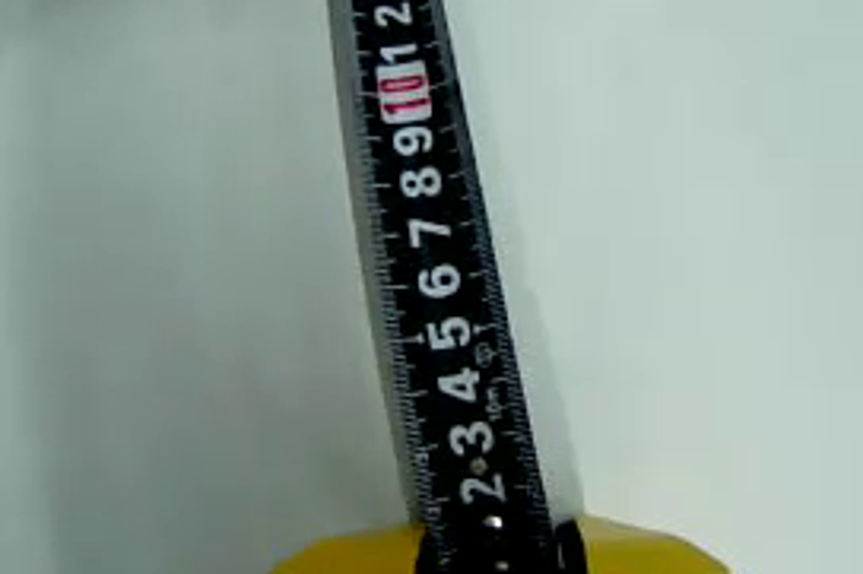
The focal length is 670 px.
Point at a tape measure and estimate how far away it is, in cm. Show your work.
Pixel: (426, 236)
Edges: (358, 228), (483, 203)
Size in the image = sqrt((483 - 358)^2 + (228 - 203)^2) = 127 px
True size ≈ 2.5 cm
Distance = focal length * true size / size in the image = 670 * 2.5 / 127 = 13.2 cm
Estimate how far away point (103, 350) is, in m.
0.14
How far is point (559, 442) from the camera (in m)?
0.13
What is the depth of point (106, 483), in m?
0.13
